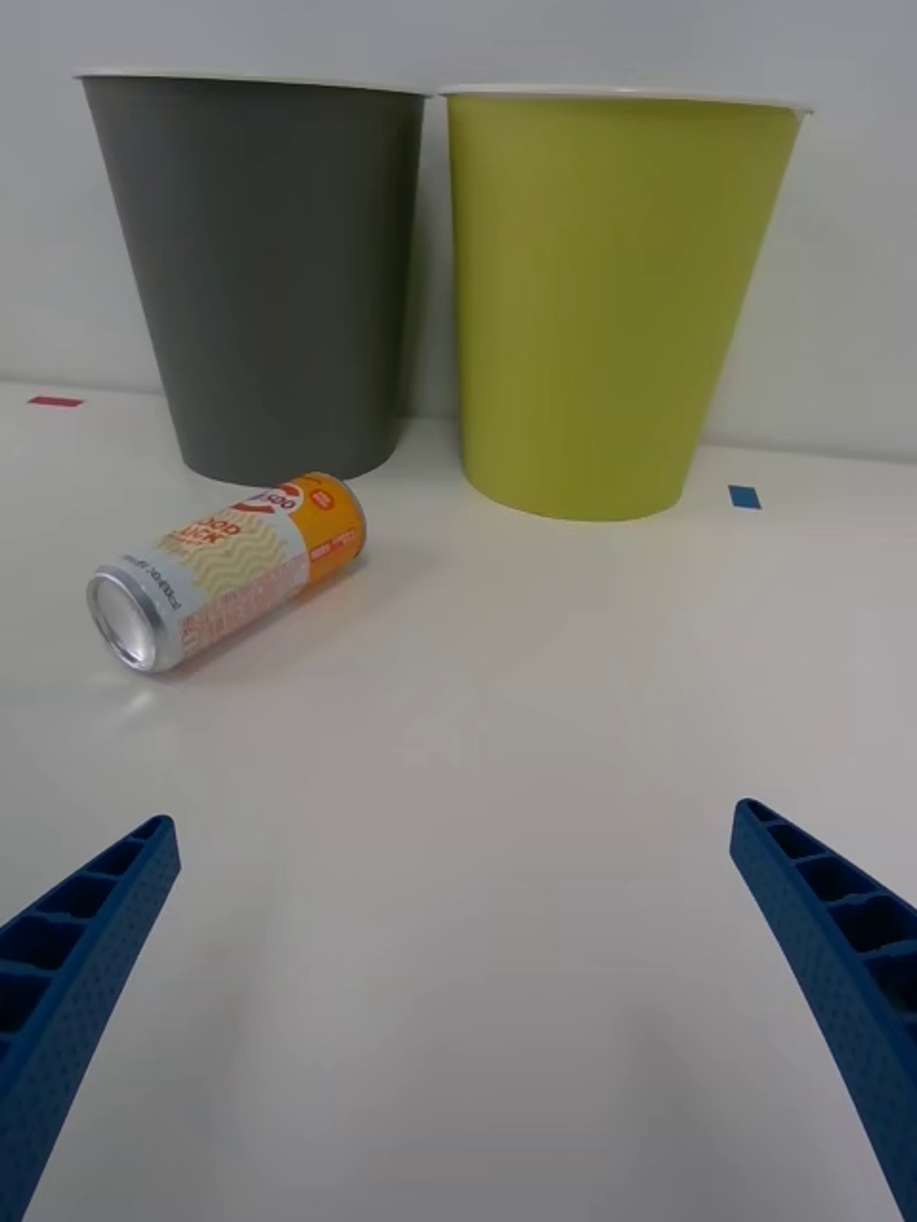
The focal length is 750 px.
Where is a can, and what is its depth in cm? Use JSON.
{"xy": [228, 568], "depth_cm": 33.1}
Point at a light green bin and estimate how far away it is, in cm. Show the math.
Position in the image: (602, 296)
Edges: (613, 519), (627, 92)
Size in the image = sqrt((627 - 613)**2 + (519 - 92)**2) = 427 px
Physical size ~ 23.1 cm
Depth = focal length * physical size / size in the image = 750 * 23.1 / 427 = 40.6 cm
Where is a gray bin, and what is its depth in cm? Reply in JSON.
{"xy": [260, 277], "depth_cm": 43.2}
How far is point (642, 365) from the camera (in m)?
0.430
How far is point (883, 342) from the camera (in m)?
0.551
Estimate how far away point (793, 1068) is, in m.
0.203
